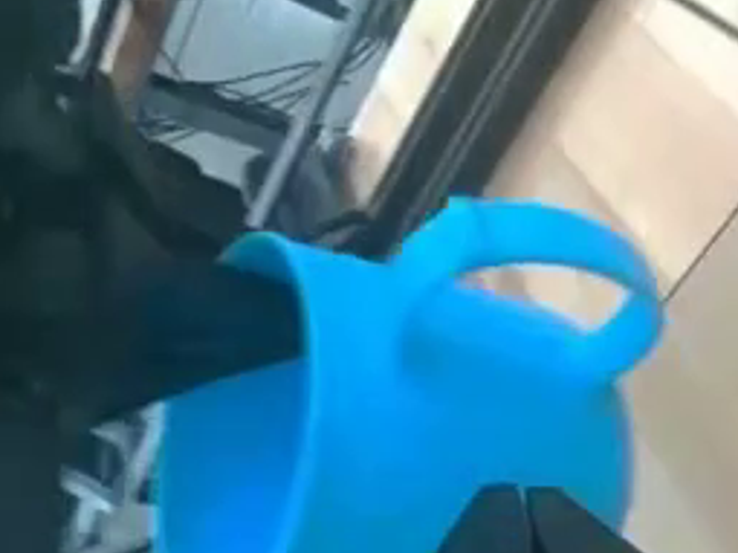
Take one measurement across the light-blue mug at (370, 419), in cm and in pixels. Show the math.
Real size ≈ 10.8 cm
Endpoints: (163, 419), (626, 419)
Size in pixels = 626 - 163 = 463 px
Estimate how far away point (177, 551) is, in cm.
20.7
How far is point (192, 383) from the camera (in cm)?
20.6
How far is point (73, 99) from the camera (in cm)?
19.0
